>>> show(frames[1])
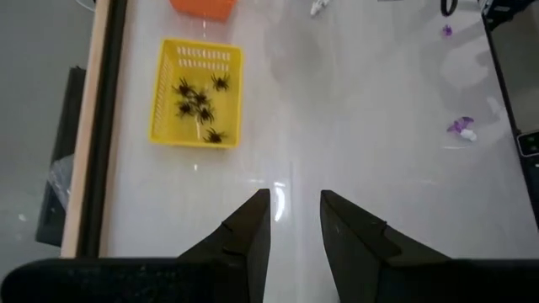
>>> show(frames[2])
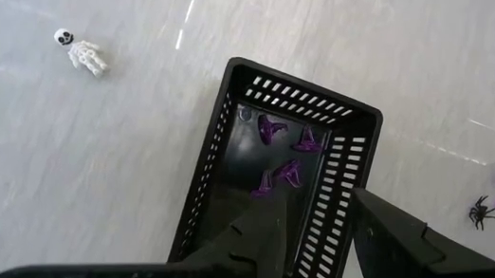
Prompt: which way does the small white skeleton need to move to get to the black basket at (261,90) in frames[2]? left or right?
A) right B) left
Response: A

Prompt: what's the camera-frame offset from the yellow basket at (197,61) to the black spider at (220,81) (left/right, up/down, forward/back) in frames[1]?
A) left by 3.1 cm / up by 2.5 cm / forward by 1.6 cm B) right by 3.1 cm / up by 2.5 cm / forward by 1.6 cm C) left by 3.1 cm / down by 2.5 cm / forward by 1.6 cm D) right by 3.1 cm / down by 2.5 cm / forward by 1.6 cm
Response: D

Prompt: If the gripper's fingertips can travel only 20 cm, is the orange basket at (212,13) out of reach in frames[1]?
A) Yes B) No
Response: A

